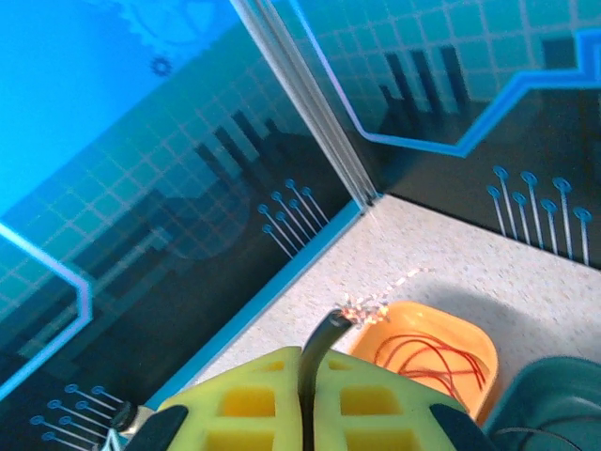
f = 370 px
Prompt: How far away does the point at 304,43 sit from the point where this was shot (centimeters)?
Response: That's 59.0 centimeters.

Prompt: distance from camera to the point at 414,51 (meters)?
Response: 0.428 meters.

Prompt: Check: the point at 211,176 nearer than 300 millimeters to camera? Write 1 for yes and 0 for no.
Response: 0

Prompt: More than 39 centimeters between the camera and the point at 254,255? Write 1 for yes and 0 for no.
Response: 1

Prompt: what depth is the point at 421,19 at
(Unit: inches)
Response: It's 15.3 inches away.

